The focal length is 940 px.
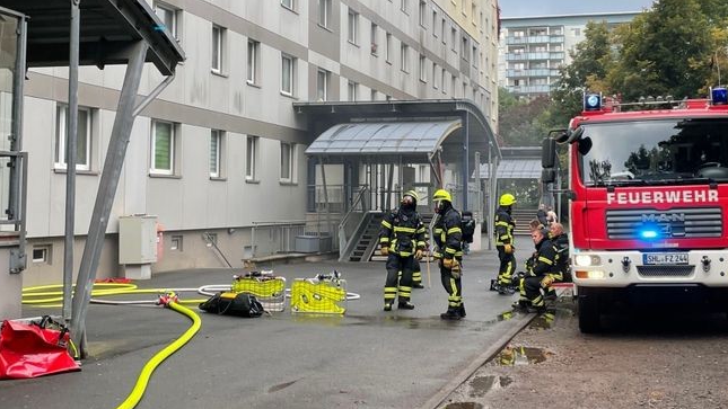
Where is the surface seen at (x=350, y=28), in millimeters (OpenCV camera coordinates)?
(-483, -6377, 33870)

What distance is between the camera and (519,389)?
28.1 ft

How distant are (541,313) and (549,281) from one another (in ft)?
1.64

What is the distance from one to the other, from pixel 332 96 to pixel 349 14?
360cm

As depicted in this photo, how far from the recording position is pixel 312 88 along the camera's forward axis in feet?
98.4

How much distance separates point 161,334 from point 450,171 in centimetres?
3392

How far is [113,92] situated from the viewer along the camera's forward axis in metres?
20.1

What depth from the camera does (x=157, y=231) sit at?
20272mm

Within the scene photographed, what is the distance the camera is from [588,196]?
11.3m

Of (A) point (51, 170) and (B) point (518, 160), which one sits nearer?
(A) point (51, 170)

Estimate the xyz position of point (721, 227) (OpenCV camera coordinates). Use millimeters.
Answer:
(4167, 265, 10792)

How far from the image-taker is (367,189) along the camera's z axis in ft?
96.0

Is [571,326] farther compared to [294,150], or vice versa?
[294,150]

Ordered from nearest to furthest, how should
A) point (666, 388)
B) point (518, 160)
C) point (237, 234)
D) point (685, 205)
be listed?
point (666, 388), point (685, 205), point (237, 234), point (518, 160)

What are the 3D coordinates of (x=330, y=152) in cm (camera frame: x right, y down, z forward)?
(-94, -148, 2669)

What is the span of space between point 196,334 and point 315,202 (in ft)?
59.7

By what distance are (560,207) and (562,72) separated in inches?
1827

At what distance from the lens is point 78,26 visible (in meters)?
9.55

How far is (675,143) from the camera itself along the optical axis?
1117 centimetres

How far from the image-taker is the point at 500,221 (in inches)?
574

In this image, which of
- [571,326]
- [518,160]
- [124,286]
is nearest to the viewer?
[571,326]

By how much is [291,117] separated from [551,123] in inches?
1998

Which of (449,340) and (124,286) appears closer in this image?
(449,340)
